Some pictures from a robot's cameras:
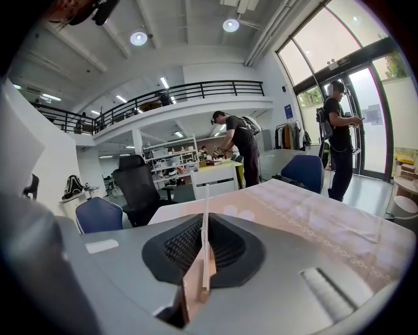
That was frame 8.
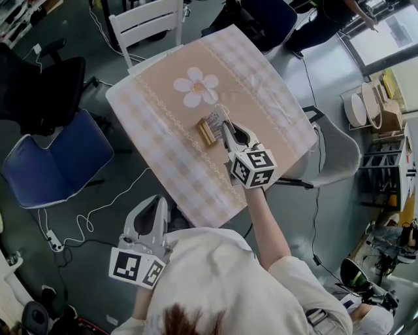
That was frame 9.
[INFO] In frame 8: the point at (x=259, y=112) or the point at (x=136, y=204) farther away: The point at (x=259, y=112)
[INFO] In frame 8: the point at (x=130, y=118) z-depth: 9.1 ft
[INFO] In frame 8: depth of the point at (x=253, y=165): 5.0 ft
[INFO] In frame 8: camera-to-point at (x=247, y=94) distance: 10.9 ft
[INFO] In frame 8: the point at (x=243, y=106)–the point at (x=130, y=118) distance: 13.3 ft
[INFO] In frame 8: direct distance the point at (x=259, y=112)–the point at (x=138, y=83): 20.4 ft
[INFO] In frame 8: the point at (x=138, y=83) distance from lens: 11.7 ft
